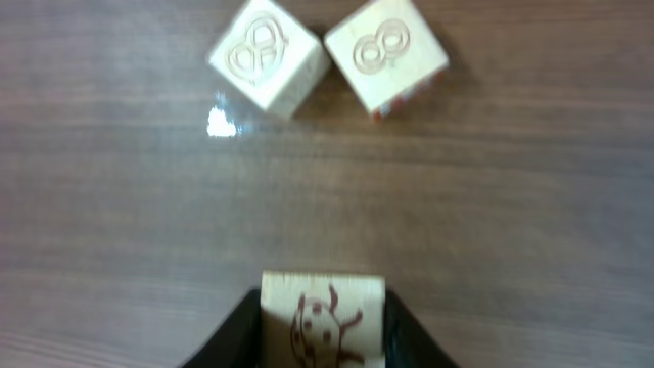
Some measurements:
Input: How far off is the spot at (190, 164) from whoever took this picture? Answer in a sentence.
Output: The estimated depth of the spot at (190, 164) from the camera is 15.5 cm.
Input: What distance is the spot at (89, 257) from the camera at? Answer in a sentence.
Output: The distance from the camera to the spot at (89, 257) comes out to 17.1 cm.
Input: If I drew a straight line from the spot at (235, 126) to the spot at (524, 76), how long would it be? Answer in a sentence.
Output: Measured in 3D, the distance from the spot at (235, 126) to the spot at (524, 76) is 12.0 cm.
